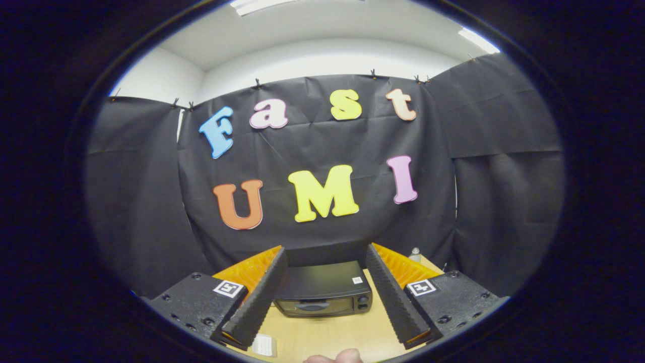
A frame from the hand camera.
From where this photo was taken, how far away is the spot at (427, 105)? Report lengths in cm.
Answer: ~92.2 centimeters.
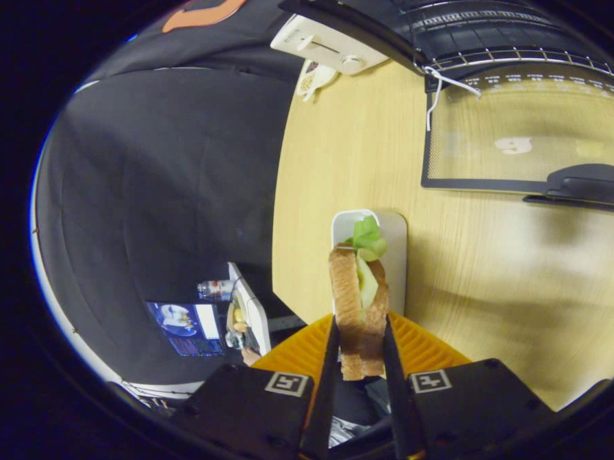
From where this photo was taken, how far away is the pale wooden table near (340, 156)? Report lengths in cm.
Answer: ~30.8 centimeters.
